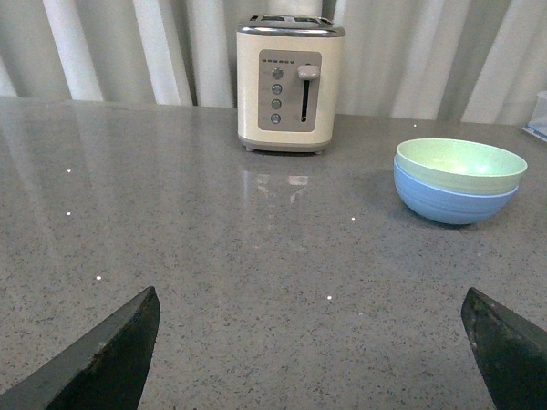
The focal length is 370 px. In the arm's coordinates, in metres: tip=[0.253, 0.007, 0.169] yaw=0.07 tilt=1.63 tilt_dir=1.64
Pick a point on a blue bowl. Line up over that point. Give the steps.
Blue bowl: at (440, 205)
Spot straight below the gripper: below the picture
Offset right in the picture ≈ 0.171 m
Offset up in the picture ≈ 0.270 m
Picture right, in the arm's axes = (cos(yaw), sin(yaw)) = (cos(0.07), sin(0.07)) = (0.998, 0.070)
Picture up, in the arm's axes = (-sin(yaw), cos(yaw)) = (-0.070, 0.998)
Move = offset right * picture right + offset up * picture up = 0.171 * (0.998, 0.070) + 0.270 * (-0.070, 0.998) = (0.152, 0.281) m
Goal = tip + move = (0.253, 0.007) + (0.152, 0.281) = (0.405, 0.288) m
Distance to move = sqrt(0.152^2 + 0.281^2) = 0.319 m
Already lined up (within 0.02 m)? 0.319 >= 0.02, so no
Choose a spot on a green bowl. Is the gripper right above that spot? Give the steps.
Green bowl: at (447, 173)
Spot straight below the gripper: below the picture
Offset right in the picture ≈ 0.168 m
Offset up in the picture ≈ 0.266 m
Picture right, in the arm's axes = (cos(yaw), sin(yaw)) = (cos(0.07), sin(0.07)) = (0.998, 0.070)
Picture up, in the arm's axes = (-sin(yaw), cos(yaw)) = (-0.070, 0.998)
Move = offset right * picture right + offset up * picture up = 0.168 * (0.998, 0.070) + 0.266 * (-0.070, 0.998) = (0.149, 0.277) m
Goal = tip + move = (0.253, 0.007) + (0.149, 0.277) = (0.402, 0.284) m
Distance to move = sqrt(0.149^2 + 0.277^2) = 0.315 m
Lined up (within 0.02 m)? 0.315 >= 0.02, so no
